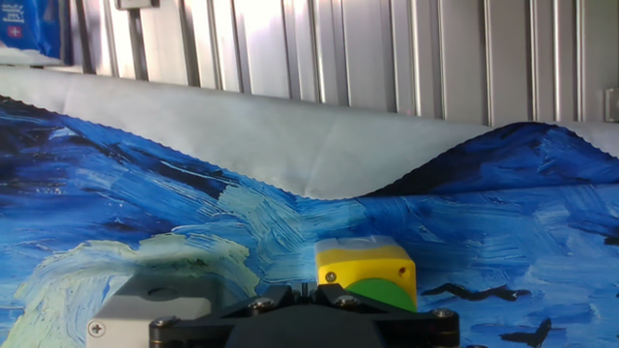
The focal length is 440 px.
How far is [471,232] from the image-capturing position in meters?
0.38

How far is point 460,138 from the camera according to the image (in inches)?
13.82

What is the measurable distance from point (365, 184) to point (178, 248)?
0.537ft

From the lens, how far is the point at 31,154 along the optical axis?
0.35 metres

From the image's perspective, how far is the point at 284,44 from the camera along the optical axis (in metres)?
0.35

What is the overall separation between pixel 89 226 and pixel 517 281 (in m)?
0.37

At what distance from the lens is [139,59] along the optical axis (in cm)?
34.8

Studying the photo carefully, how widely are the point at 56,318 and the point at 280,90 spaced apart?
26.7 centimetres

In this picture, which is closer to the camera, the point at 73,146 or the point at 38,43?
the point at 38,43

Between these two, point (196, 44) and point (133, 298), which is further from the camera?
point (196, 44)

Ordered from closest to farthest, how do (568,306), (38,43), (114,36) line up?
1. (38,43)
2. (114,36)
3. (568,306)

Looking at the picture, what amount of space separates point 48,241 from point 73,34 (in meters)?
0.17

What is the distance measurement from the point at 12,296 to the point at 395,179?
33.1 cm

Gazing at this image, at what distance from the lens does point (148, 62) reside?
349mm

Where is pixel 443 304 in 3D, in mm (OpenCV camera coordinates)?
(116, 119, 387)

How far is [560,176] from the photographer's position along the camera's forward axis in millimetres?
364

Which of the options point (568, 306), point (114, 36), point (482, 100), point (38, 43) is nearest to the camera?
point (38, 43)

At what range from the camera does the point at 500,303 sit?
39.1cm

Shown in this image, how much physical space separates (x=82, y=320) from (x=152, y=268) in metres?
0.07

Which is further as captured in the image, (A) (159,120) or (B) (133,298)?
(A) (159,120)

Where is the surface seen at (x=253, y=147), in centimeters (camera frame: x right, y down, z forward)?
(-4.8, -1.8, 35.5)

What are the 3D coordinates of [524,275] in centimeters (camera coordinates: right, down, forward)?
(18.8, 9.3, 38.9)

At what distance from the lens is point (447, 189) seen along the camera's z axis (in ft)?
1.19
